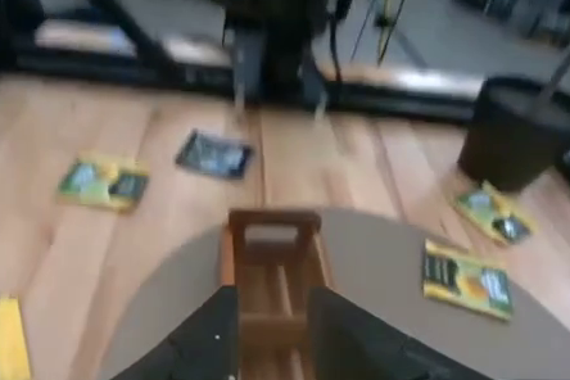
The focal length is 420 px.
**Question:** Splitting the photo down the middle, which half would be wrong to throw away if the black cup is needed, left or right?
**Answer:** right

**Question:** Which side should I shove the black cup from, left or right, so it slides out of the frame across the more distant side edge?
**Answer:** right

